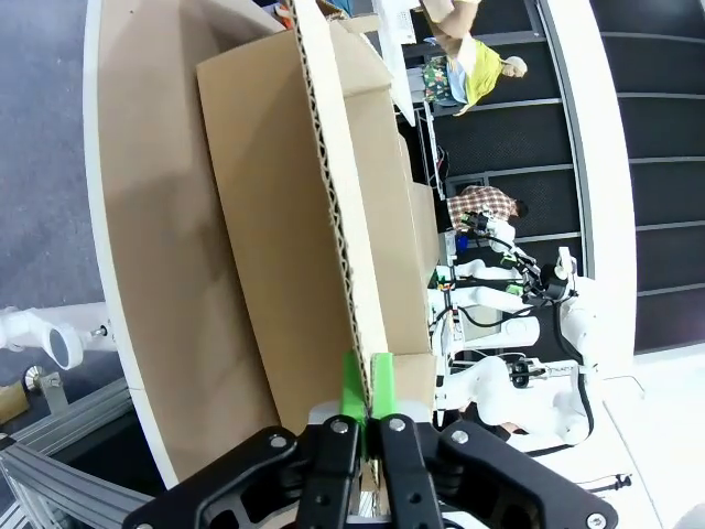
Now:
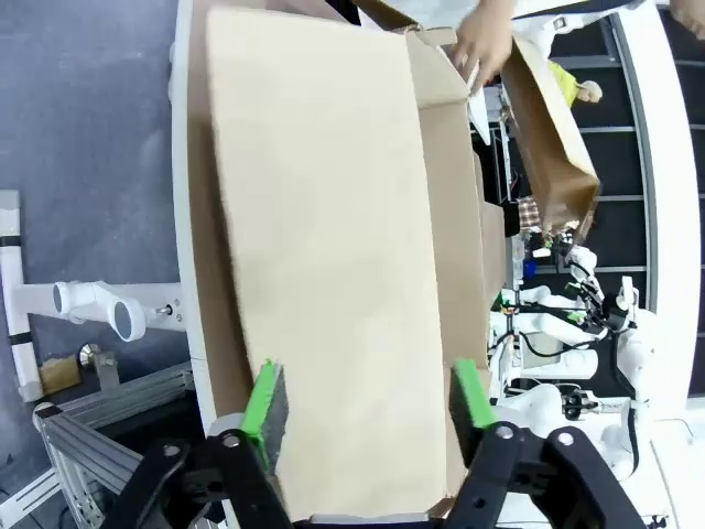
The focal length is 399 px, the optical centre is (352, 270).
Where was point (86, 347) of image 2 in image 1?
[31, 370]
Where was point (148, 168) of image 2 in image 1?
[73, 177]
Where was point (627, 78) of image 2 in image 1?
[552, 52]
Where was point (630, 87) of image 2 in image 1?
[556, 60]
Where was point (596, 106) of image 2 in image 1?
[521, 80]
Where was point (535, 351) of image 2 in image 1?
[476, 322]
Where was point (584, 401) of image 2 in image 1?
[530, 368]
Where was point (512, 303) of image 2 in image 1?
[448, 279]
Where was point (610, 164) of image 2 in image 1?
[538, 136]
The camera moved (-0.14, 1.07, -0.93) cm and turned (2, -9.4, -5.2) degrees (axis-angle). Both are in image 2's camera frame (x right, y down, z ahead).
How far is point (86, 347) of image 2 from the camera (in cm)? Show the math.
Same point in image 1: (31, 370)
Lens distortion: too large to triangulate
Depth: about 91.0 cm
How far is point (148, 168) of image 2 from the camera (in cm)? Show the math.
Same point in image 1: (73, 177)
Lens distortion: too large to triangulate
Depth: about 108.5 cm
